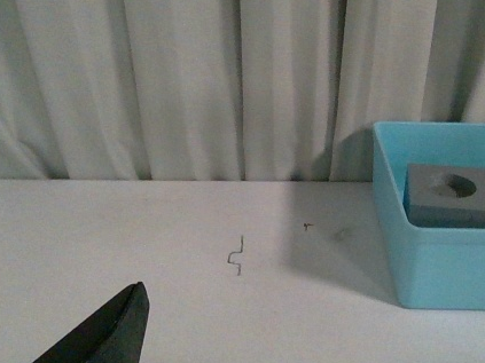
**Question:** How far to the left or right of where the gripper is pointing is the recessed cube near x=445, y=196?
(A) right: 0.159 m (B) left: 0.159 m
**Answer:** (A) right: 0.159 m

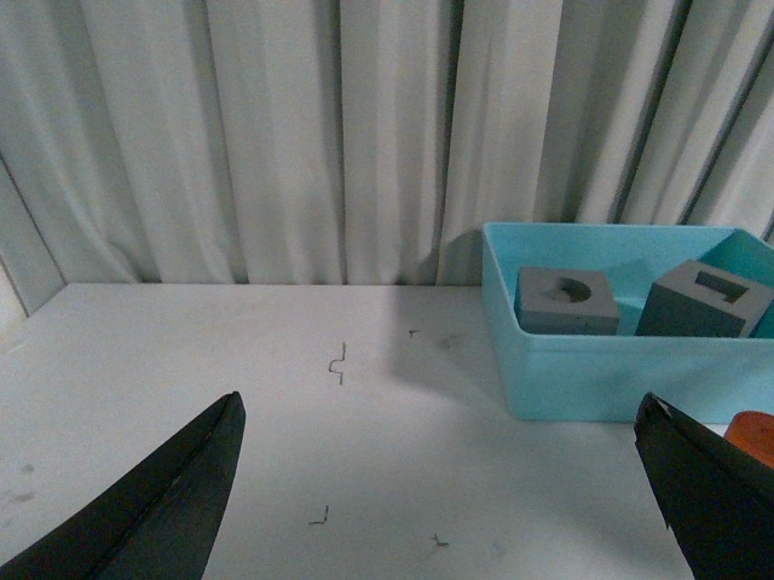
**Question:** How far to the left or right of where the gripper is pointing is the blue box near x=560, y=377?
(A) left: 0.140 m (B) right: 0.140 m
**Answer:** (B) right: 0.140 m

